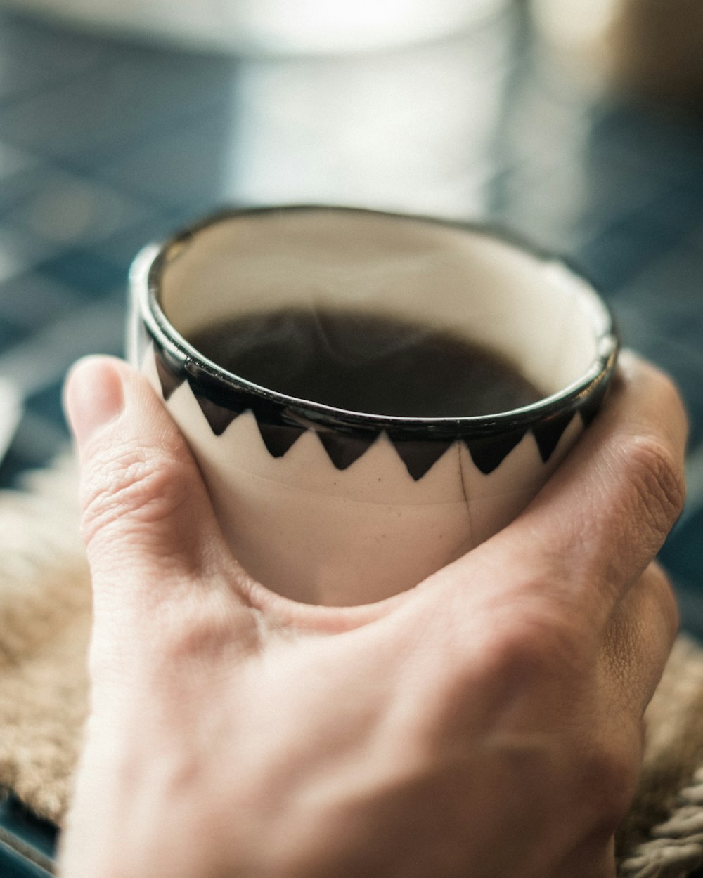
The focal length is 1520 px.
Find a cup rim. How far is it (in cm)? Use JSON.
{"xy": [347, 418], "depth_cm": 25.4}
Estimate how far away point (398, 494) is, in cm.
26.2
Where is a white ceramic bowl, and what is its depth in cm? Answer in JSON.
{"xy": [368, 463], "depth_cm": 25.8}
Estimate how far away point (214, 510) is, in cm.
27.8
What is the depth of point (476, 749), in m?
0.252
